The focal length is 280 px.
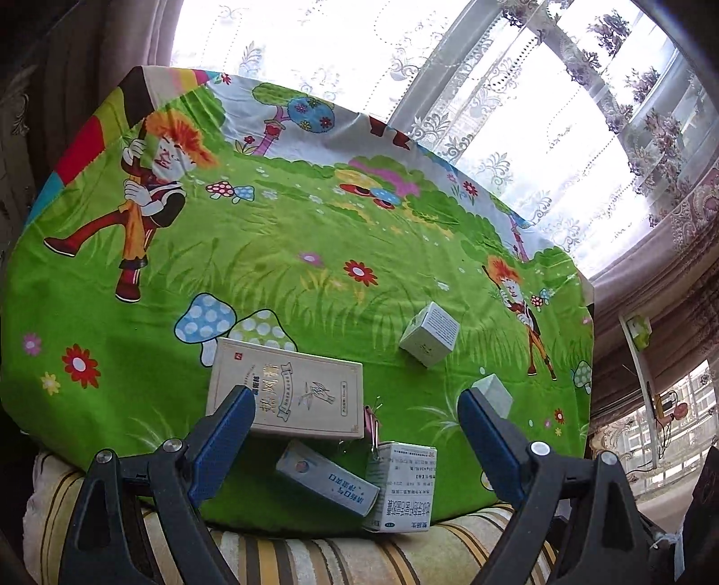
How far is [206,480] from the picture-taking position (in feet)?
0.205

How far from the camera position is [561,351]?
42.4cm

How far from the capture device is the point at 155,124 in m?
0.210

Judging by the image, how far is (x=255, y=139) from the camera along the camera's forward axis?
0.365 metres

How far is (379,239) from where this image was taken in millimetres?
360

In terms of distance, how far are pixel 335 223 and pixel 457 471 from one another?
31.6 cm

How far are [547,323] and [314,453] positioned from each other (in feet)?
1.706

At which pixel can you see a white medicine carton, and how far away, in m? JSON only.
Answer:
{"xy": [402, 486], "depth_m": 0.162}

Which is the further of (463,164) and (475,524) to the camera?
(463,164)

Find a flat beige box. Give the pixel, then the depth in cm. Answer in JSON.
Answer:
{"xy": [293, 391], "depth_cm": 15.5}

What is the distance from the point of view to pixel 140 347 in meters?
0.164

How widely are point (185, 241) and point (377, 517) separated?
0.287 metres

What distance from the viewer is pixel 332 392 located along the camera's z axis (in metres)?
0.167

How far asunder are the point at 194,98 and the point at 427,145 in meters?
0.499

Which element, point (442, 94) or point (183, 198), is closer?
point (183, 198)

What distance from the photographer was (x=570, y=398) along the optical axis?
374 mm

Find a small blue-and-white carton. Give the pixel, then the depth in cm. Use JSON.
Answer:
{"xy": [326, 479], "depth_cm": 15.3}

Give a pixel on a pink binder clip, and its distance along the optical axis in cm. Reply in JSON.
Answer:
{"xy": [370, 424], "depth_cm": 19.6}

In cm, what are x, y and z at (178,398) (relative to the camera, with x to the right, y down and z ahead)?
(-12.7, 6.2, 16.3)

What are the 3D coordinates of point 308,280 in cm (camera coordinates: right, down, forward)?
(-4.6, -3.0, 27.2)

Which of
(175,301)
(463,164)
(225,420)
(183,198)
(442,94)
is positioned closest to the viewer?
(225,420)
